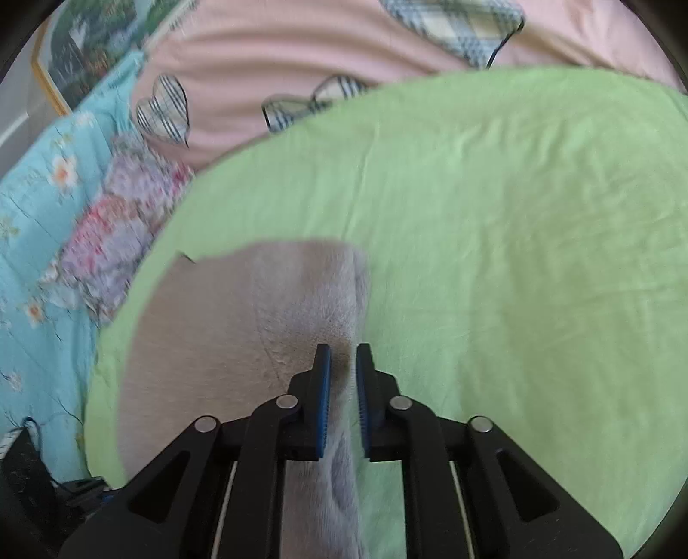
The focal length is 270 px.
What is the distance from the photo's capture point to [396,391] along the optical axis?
0.274ft

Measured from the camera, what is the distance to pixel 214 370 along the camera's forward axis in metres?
0.144

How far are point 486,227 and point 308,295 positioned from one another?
5.78 inches

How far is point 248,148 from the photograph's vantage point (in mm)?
455

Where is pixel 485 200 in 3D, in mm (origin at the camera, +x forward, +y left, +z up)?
(197, -122, 74)

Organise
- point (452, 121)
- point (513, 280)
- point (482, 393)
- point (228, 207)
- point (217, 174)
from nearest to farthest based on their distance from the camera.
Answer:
1. point (482, 393)
2. point (513, 280)
3. point (452, 121)
4. point (228, 207)
5. point (217, 174)

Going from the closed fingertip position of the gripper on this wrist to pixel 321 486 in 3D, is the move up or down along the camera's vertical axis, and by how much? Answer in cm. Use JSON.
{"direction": "down", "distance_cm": 4.9}

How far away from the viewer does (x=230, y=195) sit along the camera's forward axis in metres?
0.389

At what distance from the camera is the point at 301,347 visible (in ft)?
0.430

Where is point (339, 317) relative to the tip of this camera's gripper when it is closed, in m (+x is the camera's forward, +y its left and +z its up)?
(0.005, 0.002, 0.021)

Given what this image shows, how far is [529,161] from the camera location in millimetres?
190

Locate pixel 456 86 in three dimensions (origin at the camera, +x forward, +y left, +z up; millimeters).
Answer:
(275, -162, 284)

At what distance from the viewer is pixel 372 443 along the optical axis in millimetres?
65

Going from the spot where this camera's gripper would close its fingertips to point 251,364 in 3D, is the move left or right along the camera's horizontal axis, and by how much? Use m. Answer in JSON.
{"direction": "left", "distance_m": 0.051}

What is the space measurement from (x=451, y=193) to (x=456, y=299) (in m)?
0.105

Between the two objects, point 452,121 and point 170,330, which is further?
point 452,121

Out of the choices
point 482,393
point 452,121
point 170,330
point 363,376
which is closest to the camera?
point 363,376

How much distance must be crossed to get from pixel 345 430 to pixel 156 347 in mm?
173

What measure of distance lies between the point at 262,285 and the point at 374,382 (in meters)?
0.109

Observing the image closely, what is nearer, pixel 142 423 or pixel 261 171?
pixel 142 423

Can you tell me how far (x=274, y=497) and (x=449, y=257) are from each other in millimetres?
184

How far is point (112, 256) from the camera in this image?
41.5 cm

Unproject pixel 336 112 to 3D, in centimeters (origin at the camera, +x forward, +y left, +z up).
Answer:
(36.1, 0.9, 27.5)

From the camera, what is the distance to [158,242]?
477mm

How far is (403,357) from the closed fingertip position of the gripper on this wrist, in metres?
0.053

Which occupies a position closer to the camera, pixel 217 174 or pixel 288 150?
pixel 288 150

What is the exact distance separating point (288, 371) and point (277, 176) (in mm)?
307
